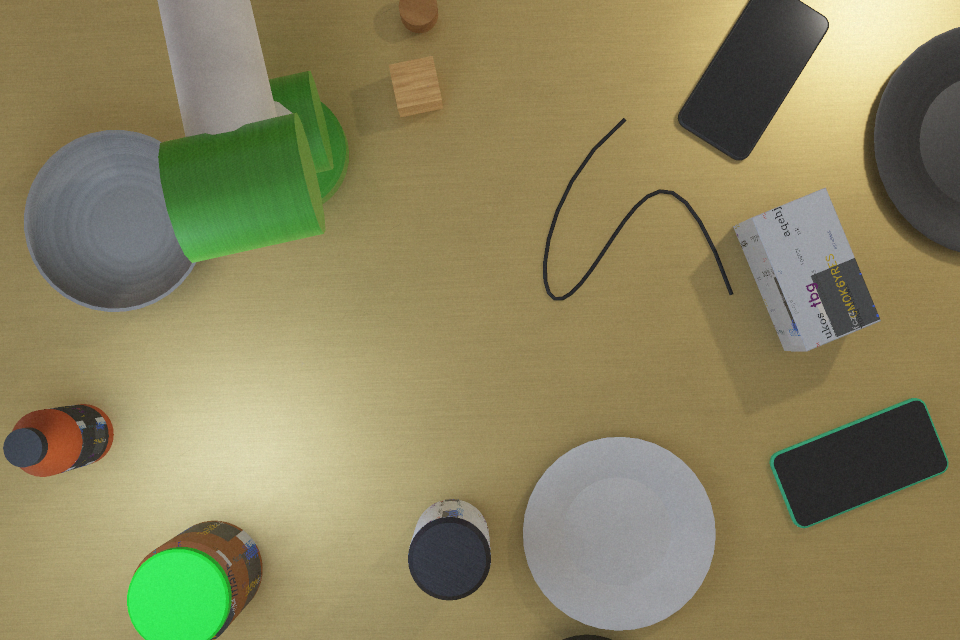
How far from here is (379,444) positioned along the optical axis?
107.9 cm

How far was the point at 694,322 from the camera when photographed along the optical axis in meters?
1.084

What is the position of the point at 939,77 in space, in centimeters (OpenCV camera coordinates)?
(41.1, -21.7, 108.2)

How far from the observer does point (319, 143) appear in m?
0.931

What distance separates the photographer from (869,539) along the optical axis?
108.0cm

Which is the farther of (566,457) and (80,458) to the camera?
(566,457)

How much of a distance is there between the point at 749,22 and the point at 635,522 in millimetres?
457

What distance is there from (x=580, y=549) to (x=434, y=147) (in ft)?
1.251

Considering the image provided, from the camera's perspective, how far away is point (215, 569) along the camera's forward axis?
0.937 metres

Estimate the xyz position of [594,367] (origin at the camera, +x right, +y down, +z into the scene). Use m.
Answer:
(0.102, 0.042, 1.082)

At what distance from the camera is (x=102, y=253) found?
1078mm

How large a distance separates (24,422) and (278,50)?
0.391m

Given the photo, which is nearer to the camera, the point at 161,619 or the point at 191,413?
the point at 161,619

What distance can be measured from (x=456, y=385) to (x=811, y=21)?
454mm

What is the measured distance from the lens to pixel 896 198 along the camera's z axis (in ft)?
3.520

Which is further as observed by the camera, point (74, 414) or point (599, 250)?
point (599, 250)

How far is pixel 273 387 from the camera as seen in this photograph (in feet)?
3.543

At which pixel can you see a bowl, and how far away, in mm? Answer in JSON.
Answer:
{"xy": [104, 223], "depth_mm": 1078}

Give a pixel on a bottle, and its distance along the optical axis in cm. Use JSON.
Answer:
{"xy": [59, 439], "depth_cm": 96.1}
